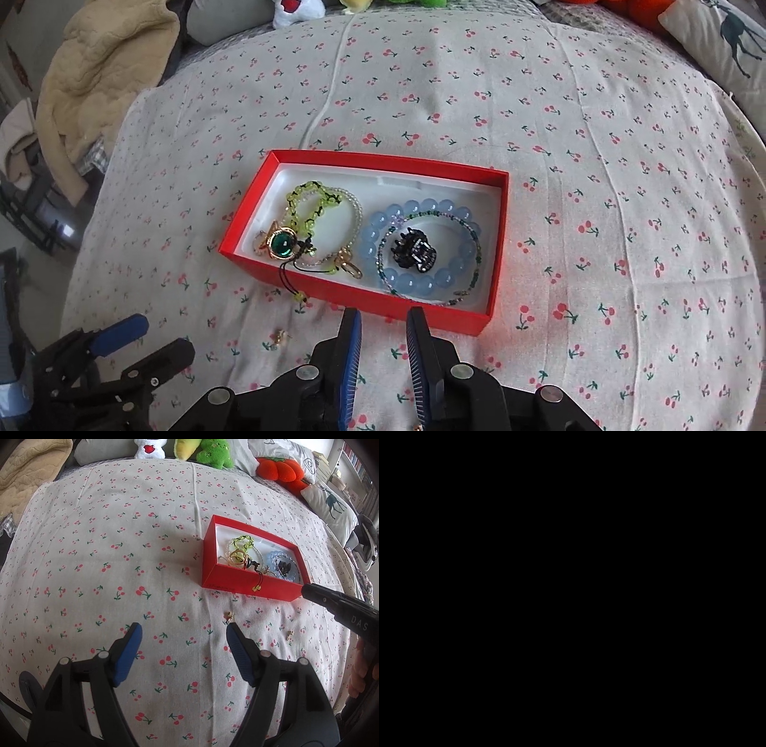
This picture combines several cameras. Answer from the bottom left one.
How far away does the red box @ (236, 586) sit from the point where this was shot? Tell me briefly.
Answer: Roughly 7.3 inches.
For this image, is the small gold earring @ (229, 615) less than 10 inches away from the camera? Reply YES or NO.
Answer: YES
Who's closer to the camera, the surface at (243, 606) or the surface at (225, 664)? Answer in a sentence.
Answer: The surface at (225, 664) is closer to the camera.
So how far away from us is the surface at (181, 684) in this picture? Answer in a sentence.
Answer: It's roughly 5.2 inches from the lens.
How far is the surface at (268, 550) from where the picture was taken? Tell me briefly.
Answer: About 8.0 inches from the camera.
How far does the camera sit from the surface at (285, 662)? Answer in a sentence.
Answer: It's about 2.6 inches away.
For the surface at (193, 528) and the surface at (201, 588), how much farther from the camera is the first? Tell me briefly.
Answer: Around 1.8 inches deeper.
